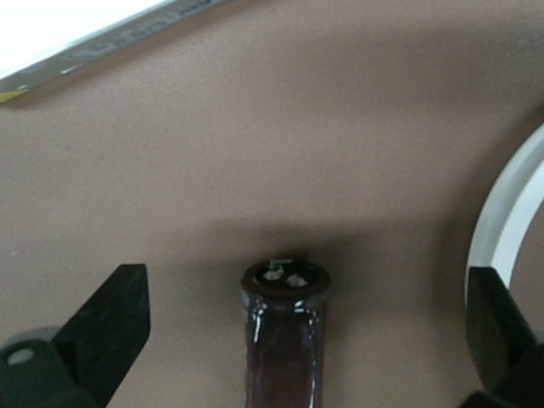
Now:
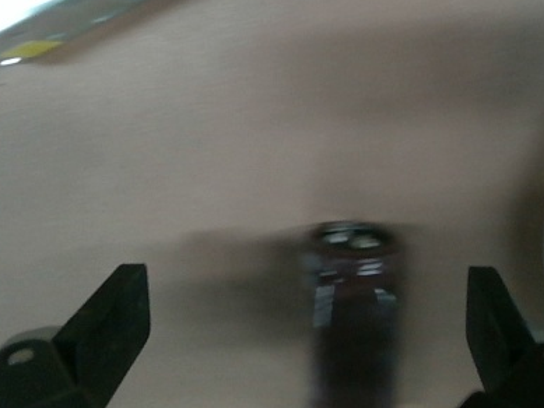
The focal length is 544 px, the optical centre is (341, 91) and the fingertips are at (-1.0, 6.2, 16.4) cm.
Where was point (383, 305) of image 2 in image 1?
[308, 338]
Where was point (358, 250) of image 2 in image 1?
[287, 290]
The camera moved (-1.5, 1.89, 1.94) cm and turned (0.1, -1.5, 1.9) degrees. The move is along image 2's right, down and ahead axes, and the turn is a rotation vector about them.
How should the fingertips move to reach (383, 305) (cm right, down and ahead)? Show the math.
In image 1: (308, 338)
Lens distortion: small
With the camera's turn undone = (308, 338) rotated by (-0.1, 1.5, -1.9) degrees = (330, 340)
Parallax in x = 330 − 383 = -53 px
Pixels from centre = 330 − 341 = -11 px
Depth = (focal length × move right − pixels from centre × move ahead) / parallax = (544 × (-1.5) − (-11) × 1.94) / (-53) = (-816 − (-21.34)) / (-53) = -794.66 / (-53) = 15.0 cm
Right of the camera = (x − centre x) × depth / focal length = (383 − 341) × 15.0 / 544 = 1.2 cm
Down from the camera = (y − centre y) × depth / focal length = (305 − 91) × 15.0 / 544 = 5.9 cm
Offset = (right, down, depth) − fingertips = (1.2, 5.9, 15.0) − (-1.0, 6.2, 16.4) = (2.2, -0.3, -1.4) cm
Between the fingers? maybe
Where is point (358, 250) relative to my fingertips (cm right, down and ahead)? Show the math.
In image 1: (287, 290)
Lens distortion: small
With the camera's turn undone = (287, 290) rotated by (-0.1, 1.5, -1.9) degrees = (308, 292)
Parallax in x = 308 − 358 = -50 px
Pixels from centre = 308 − 341 = -33 px
Depth = (focal length × move right − pixels from centre × move ahead) / parallax = (544 × (-1.5) − (-33) × 1.94) / (-50) = (-816 − (-64.02)) / (-50) = -751.98 / (-50) = 15.0 cm
Right of the camera = (x − centre x) × depth / focal length = (358 − 341) × 15.0 / 544 = 0.5 cm
Down from the camera = (y − centre y) × depth / focal length = (250 − 91) × 15.0 / 544 = 4.4 cm
Offset = (right, down, depth) − fingertips = (0.5, 4.4, 15.0) − (-1.0, 6.2, 16.4) = (1.5, -1.8, -1.4) cm
Between the fingers? no
